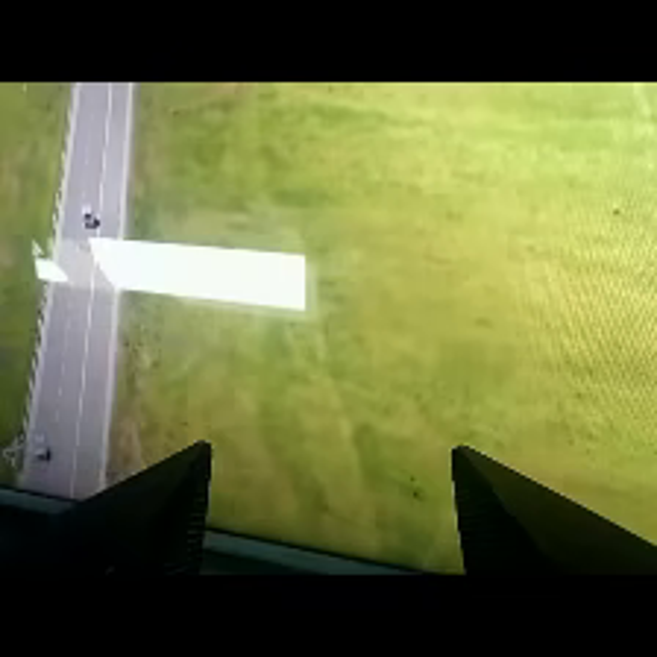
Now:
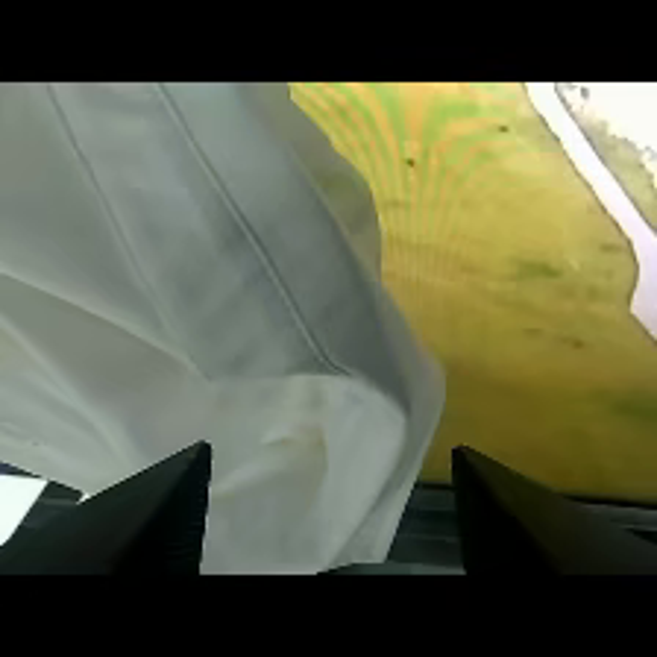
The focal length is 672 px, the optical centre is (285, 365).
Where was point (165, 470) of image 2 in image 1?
on the gripper
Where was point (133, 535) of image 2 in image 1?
on the gripper
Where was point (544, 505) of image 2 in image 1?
on the gripper
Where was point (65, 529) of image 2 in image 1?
on the gripper
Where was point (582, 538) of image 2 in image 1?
on the gripper
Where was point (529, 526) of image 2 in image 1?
on the gripper
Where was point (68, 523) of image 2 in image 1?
on the gripper
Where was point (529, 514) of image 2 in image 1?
on the gripper
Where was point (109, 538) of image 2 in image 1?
on the gripper
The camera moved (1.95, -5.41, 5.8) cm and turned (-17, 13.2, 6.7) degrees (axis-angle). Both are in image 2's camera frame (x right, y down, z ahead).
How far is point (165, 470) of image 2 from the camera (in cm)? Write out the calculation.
Match in image 1: it moves with the camera, so can't triangulate
Estimated depth: about 15.1 cm
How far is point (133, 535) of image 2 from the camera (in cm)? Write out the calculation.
Match in image 1: it moves with the camera, so can't triangulate
Estimated depth: about 12.8 cm
